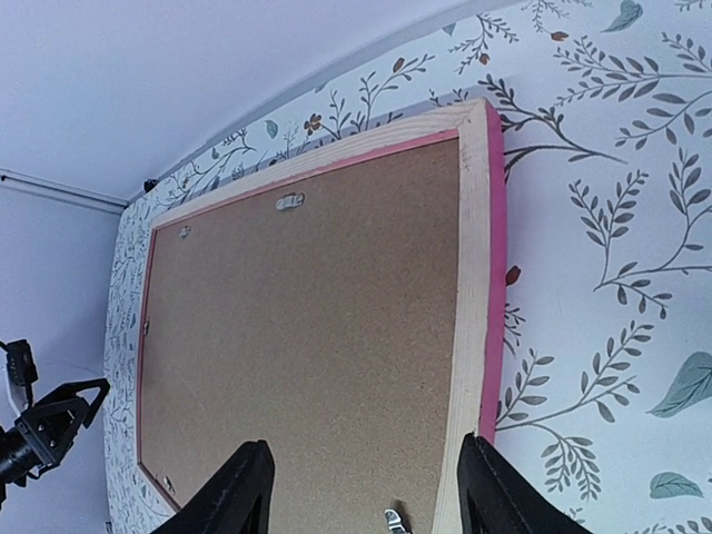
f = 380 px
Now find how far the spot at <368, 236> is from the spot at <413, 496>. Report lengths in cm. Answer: 13.0 cm
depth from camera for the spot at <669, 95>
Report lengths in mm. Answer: 112 mm
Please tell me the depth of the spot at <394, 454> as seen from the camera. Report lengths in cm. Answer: 16.2 cm
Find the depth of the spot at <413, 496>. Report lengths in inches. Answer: 5.9 in
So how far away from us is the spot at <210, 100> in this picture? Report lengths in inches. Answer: 13.5 in
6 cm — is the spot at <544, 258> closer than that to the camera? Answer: No
